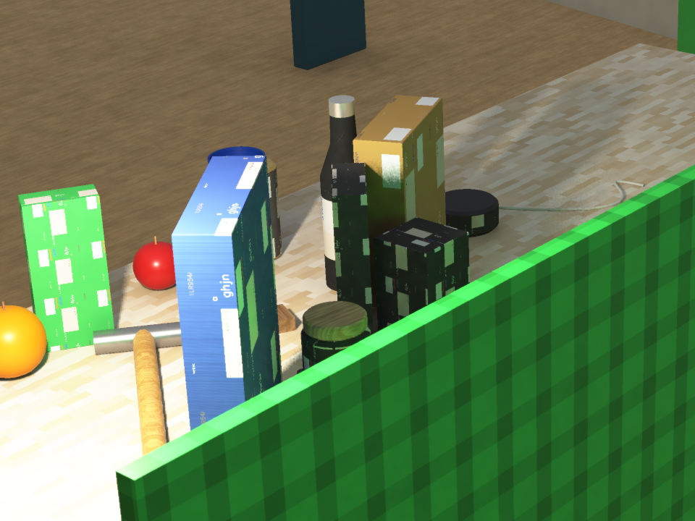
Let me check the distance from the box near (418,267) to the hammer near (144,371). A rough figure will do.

about 0.3 m

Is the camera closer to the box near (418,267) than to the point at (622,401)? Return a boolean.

false

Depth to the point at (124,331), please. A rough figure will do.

about 2.0 m

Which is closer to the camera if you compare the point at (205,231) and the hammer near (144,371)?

the point at (205,231)

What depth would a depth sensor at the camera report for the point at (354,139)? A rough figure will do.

about 2.0 m

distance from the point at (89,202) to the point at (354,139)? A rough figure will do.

about 0.3 m

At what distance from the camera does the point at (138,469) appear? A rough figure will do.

about 1.2 m

